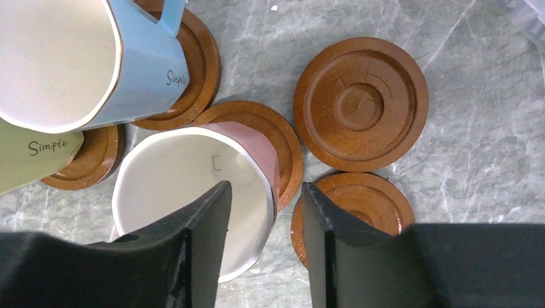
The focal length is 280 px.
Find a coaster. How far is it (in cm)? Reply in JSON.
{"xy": [362, 97], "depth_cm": 23.2}
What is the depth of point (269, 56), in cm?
23.7
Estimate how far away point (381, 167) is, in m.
0.235
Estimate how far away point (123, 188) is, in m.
0.140
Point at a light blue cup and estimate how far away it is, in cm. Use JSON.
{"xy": [95, 74], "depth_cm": 19.3}
